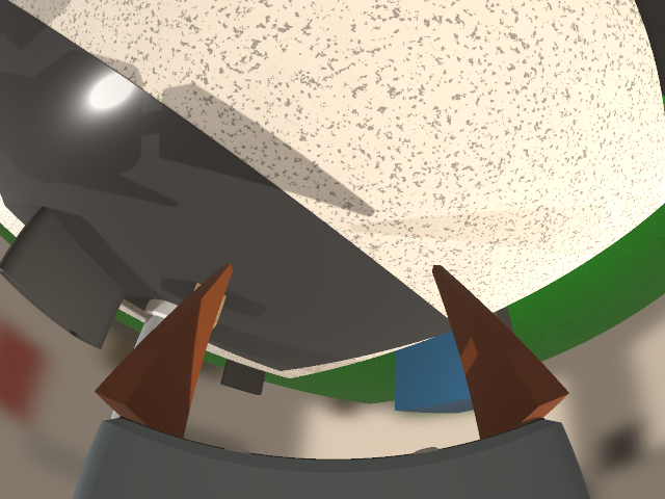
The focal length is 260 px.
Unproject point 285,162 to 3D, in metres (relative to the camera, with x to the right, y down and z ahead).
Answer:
(-0.024, -0.043, 0.124)

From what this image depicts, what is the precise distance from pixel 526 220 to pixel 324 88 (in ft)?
0.46

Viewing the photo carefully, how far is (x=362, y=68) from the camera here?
0.09 m

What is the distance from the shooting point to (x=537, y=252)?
15.1 cm

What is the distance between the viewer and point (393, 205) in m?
0.14

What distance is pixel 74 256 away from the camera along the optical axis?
19.7 centimetres

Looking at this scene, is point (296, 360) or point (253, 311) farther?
point (296, 360)

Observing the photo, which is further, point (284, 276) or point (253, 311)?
point (253, 311)

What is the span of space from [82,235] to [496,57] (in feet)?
1.19

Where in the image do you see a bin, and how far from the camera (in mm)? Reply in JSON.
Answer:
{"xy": [62, 279], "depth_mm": 179}

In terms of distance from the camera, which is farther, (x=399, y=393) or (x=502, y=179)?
(x=399, y=393)

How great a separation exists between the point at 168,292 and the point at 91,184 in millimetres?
150

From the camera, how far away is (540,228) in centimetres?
13.5

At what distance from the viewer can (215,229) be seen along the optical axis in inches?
6.50

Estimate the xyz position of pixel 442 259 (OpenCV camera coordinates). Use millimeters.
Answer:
(75, 7, 168)

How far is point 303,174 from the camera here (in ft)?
0.42

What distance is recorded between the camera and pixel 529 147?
9.8cm

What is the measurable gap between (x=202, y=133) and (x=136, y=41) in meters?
0.06
